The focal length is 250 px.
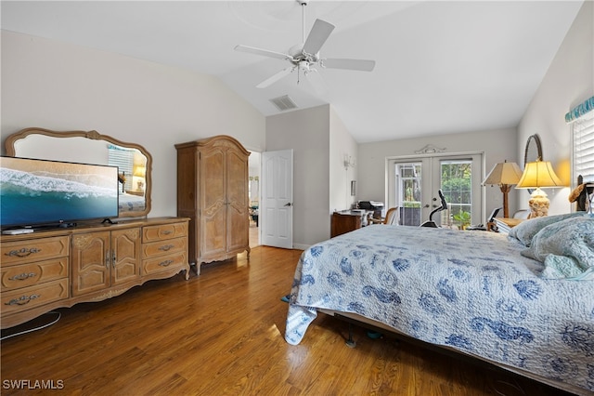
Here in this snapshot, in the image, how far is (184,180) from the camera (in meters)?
3.50

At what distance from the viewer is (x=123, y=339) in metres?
1.90

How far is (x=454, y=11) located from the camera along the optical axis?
2.50 metres

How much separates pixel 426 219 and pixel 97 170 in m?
5.59

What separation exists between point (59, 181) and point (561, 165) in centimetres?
496

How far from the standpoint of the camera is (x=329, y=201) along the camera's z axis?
4496mm

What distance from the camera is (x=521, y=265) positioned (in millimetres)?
1368

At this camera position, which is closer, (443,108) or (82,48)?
(82,48)

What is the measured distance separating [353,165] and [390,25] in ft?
10.1

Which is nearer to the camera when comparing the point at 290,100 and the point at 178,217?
the point at 178,217

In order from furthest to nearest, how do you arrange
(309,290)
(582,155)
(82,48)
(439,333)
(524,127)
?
(524,127), (82,48), (582,155), (309,290), (439,333)

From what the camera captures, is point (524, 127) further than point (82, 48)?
Yes

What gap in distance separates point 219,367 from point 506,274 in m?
1.74

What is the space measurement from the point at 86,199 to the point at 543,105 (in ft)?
17.6

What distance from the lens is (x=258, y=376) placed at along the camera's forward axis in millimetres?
1513

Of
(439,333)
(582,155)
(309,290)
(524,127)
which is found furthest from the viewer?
(524,127)

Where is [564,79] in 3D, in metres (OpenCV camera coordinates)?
(2.71, -1.20, 2.55)

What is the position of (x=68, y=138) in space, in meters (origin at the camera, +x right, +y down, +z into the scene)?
(-2.37, -0.61, 2.61)

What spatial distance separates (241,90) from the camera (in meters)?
4.41

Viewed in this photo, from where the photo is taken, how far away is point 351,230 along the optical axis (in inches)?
170

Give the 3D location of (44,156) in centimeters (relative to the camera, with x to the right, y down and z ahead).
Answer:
(-244, -40, 243)

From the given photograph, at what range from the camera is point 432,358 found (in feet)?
5.50

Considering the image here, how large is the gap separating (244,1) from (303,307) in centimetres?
269
